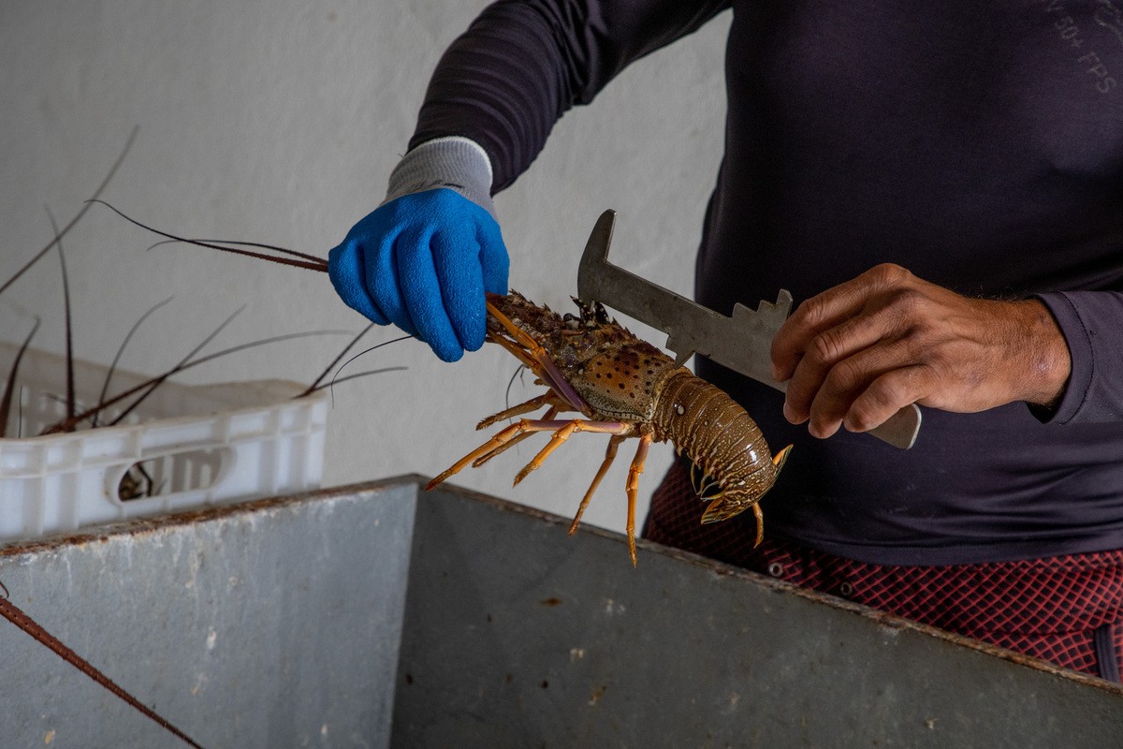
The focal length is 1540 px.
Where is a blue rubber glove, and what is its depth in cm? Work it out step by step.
Position in the image: (425, 263)
Endpoints: (427, 144), (433, 350)
Apparent span = √((433 − 427)² + (350 − 144)²) = 206 px
Real span ≈ 11.5 cm
Distance = focal length × real span / apparent span = 1540 × 11.5 / 206 = 86.0 cm
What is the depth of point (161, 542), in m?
0.832
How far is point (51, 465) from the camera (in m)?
0.844
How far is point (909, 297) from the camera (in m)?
0.691
